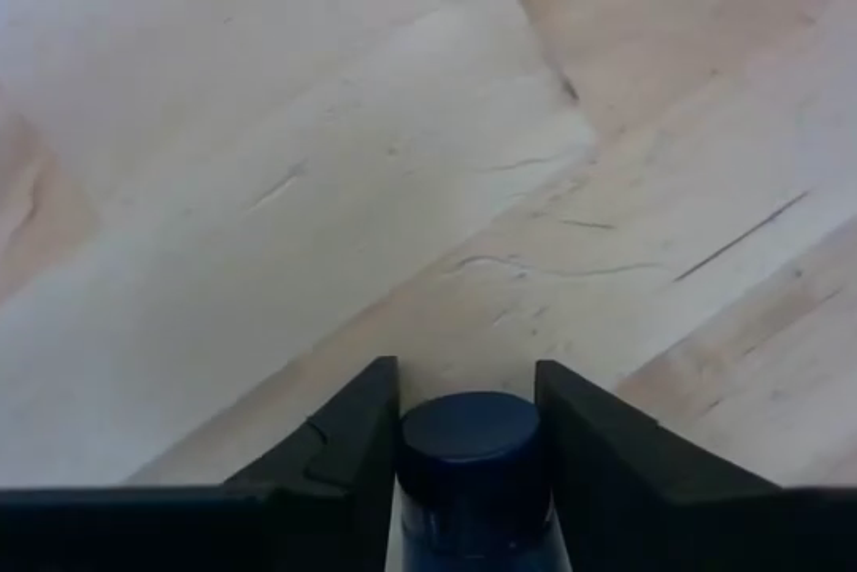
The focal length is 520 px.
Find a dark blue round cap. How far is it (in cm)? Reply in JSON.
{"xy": [472, 469], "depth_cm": 8.2}
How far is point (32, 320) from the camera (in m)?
0.108
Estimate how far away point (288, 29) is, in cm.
10.1
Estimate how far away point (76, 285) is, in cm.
10.8
